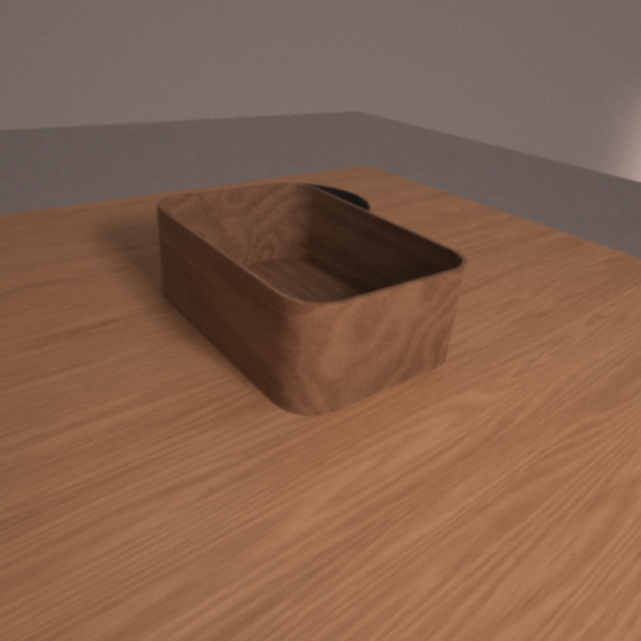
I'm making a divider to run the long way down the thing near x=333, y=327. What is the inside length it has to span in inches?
6.0 inches.
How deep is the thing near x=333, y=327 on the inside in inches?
2.1 inches.
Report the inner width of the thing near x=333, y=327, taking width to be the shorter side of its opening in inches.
4.1 inches.
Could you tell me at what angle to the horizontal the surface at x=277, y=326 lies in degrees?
90°.
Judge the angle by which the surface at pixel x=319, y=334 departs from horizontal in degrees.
90°.
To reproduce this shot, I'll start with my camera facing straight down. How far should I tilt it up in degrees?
61°.
